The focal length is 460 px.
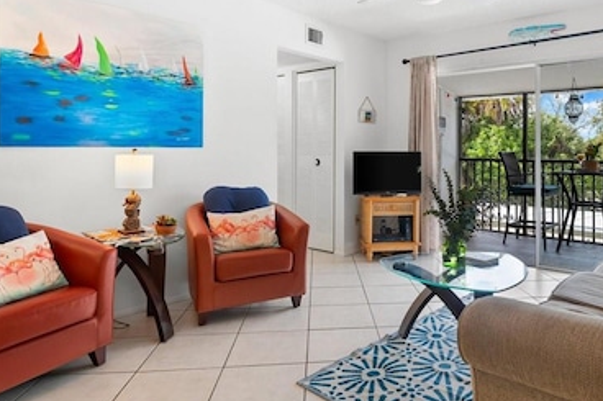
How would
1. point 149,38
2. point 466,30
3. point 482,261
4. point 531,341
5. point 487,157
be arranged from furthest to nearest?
point 487,157, point 466,30, point 149,38, point 482,261, point 531,341

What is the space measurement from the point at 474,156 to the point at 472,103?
67 centimetres

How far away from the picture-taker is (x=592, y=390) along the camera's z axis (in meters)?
1.09

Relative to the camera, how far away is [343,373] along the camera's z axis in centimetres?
248

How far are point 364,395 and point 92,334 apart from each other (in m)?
1.41

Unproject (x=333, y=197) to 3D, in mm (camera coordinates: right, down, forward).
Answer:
(383, -52, 5102)

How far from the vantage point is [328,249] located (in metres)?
5.26

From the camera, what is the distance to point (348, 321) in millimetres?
3204

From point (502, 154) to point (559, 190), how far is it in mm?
761

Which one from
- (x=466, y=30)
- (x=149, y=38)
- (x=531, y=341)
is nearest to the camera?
(x=531, y=341)

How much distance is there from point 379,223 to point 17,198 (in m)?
3.15

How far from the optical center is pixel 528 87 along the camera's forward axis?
14.7ft

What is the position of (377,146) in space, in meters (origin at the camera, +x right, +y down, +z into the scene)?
(0.92, -0.64, 5.34)

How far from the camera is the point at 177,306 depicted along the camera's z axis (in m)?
3.71

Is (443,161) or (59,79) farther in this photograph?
(443,161)

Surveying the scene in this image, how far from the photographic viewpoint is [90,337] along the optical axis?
266 centimetres

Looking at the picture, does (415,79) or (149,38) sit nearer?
(149,38)

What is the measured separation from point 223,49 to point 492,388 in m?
3.24

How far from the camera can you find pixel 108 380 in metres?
2.64

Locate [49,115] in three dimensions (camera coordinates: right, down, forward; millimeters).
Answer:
(-1474, -537, 3063)

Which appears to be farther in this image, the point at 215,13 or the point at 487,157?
the point at 487,157

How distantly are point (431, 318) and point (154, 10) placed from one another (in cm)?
290

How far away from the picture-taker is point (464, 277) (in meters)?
2.46
